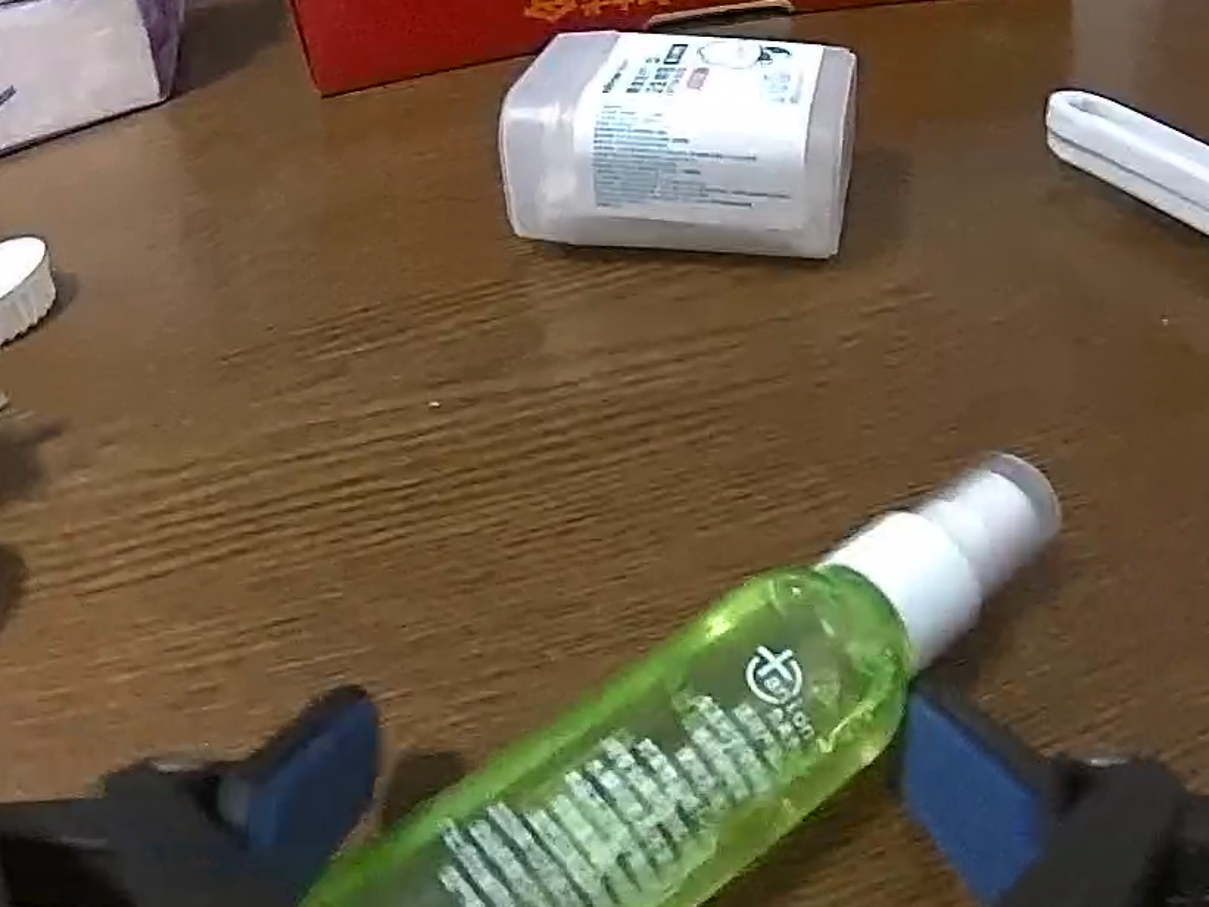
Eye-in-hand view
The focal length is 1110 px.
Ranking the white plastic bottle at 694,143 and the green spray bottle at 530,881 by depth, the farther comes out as the white plastic bottle.
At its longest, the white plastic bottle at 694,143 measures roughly 8.5 cm.
